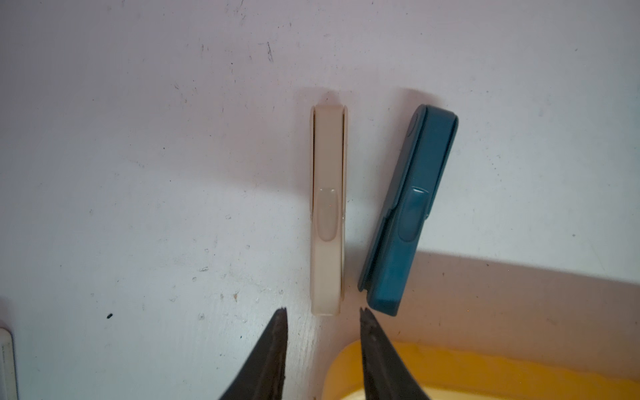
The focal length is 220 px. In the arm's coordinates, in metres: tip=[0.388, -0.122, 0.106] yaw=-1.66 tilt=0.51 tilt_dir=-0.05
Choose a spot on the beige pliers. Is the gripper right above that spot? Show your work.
Beige pliers: pixel (328, 208)
Going straight down, the gripper lands at: (321, 280)
Error right in the picture ≈ 0.004 m
Error up in the picture ≈ 0.046 m
Picture right, in the arm's axes = (cos(yaw), sin(yaw)) = (cos(-1.66), sin(-1.66)) = (-0.089, -0.996)
Picture up, in the arm's axes = (-sin(yaw), cos(yaw)) = (0.996, -0.089)
Move = error right × picture right + error up × picture up = 0.004 × (-0.089, -0.996) + 0.046 × (0.996, -0.089) = (0.045, -0.008) m
Target = tip + move = (0.388, -0.122) + (0.045, -0.008) = (0.433, -0.130) m
Distance to move = √(0.045² + (-0.008)²) = 0.046 m
Lined up (within 0.02 m)? 0.046 ≥ 0.02, so no
